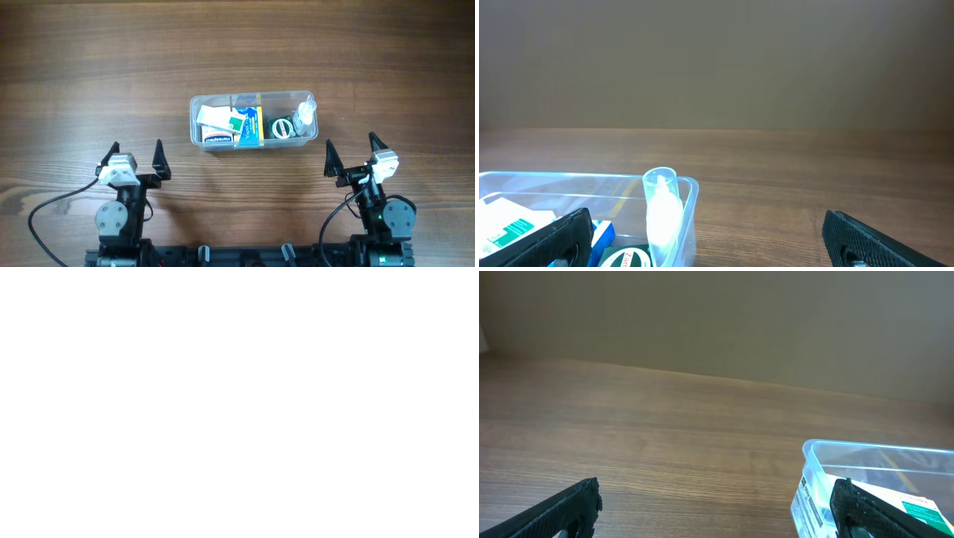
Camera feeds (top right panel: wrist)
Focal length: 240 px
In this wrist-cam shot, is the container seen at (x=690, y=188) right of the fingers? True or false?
false

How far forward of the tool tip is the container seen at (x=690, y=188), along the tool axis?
14.4 cm

